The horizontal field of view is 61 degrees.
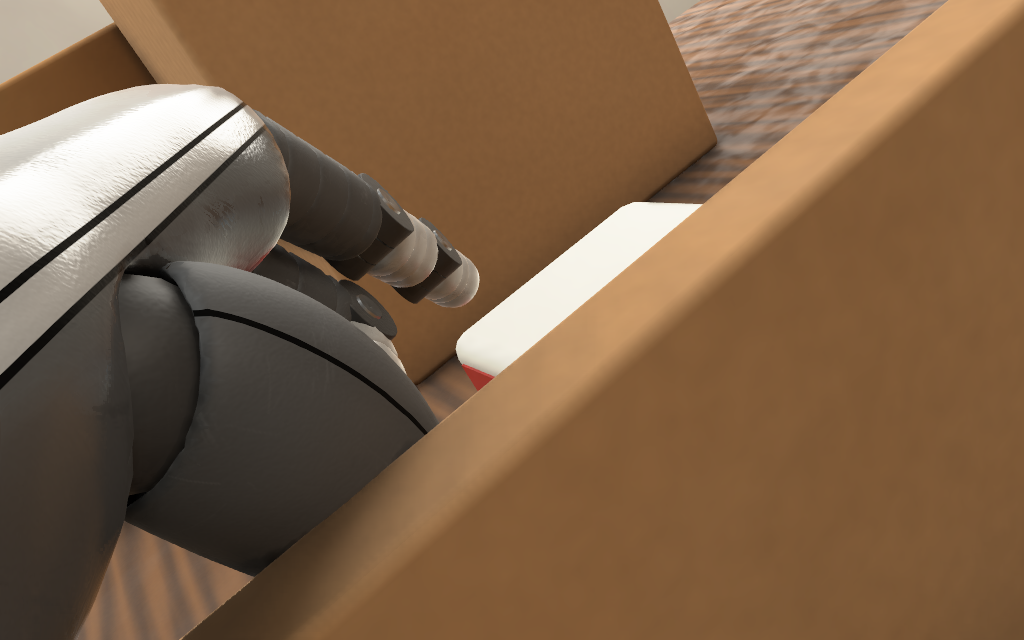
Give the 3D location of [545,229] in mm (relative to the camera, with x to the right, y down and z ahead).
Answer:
(21, -57, 544)

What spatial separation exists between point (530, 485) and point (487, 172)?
0.447 metres

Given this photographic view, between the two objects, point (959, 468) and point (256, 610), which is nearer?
point (256, 610)

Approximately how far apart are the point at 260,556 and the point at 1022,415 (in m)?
0.108

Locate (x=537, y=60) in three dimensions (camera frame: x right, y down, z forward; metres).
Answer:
(0.016, -0.158, 0.525)

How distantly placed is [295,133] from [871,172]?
0.399 metres

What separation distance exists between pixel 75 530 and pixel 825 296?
0.267 feet

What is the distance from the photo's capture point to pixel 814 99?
1.934 ft

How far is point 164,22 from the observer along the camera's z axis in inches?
16.75

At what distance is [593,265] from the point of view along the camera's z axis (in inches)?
12.14

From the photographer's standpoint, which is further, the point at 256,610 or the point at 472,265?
the point at 472,265

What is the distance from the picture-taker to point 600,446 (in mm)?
88

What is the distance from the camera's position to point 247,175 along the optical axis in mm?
112

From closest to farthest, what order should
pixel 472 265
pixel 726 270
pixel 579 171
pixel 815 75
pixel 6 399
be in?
pixel 6 399 < pixel 726 270 < pixel 472 265 < pixel 579 171 < pixel 815 75

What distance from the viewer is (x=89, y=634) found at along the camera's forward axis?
1.516 ft

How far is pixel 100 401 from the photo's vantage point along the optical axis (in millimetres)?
70

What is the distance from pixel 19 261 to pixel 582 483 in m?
0.055

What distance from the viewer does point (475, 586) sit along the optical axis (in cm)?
8.3

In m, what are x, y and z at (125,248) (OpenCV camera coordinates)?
(-0.038, -0.007, 0.084)

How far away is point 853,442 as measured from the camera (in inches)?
4.25

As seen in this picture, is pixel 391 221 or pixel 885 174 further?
pixel 391 221

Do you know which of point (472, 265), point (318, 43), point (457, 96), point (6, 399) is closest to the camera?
point (6, 399)
